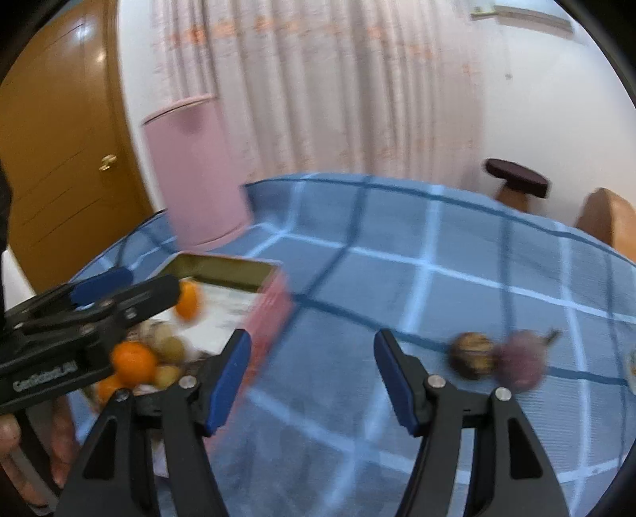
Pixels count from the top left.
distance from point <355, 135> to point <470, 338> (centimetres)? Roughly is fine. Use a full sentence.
In the real scene, point <355, 135> and point <470, 338> are separated by 124 centimetres, point to point.
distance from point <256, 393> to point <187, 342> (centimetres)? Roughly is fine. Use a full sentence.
In the real scene, point <256, 393> and point <187, 342> are separated by 9 centimetres, point to point.
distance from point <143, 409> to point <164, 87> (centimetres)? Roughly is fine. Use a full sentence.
In the real scene, point <143, 409> and point <164, 87> are separated by 98 centimetres, point to point.
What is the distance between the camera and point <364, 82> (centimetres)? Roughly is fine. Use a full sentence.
Point <364, 82> appears at a camera distance of 97 centimetres.
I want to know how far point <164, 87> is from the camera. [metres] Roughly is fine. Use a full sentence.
The distance between the lens and point <164, 87> is 0.56 metres.
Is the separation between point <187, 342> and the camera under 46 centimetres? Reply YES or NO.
YES
